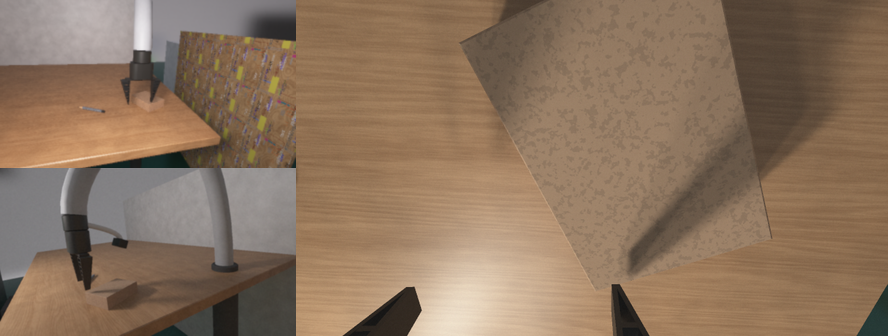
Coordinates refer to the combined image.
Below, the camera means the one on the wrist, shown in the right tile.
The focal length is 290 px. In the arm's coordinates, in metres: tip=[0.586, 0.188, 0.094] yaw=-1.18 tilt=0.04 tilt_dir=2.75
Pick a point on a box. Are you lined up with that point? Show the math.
Box: at (628, 129)
Going straight down, the gripper lands at: (533, 237)
Error right in the picture: about 0.047 m
Error up in the picture: about 0.072 m
Picture right, in the arm's axes = (cos(yaw), sin(yaw)) = (cos(-1.18), sin(-1.18)) = (0.381, -0.925)
Picture up, in the arm's axes = (-sin(yaw), cos(yaw)) = (0.925, 0.381)
Move = error right * picture right + error up * picture up = 0.047 * (0.381, -0.925) + 0.072 * (0.925, 0.381) = (0.085, -0.016) m
New position = tip + move = (0.586, 0.188) + (0.085, -0.016) = (0.671, 0.172) m
Distance to move = sqrt(0.085^2 + (-0.016)^2) = 0.086 m
Lined up (within 0.02 m)? 0.086 >= 0.02, so no
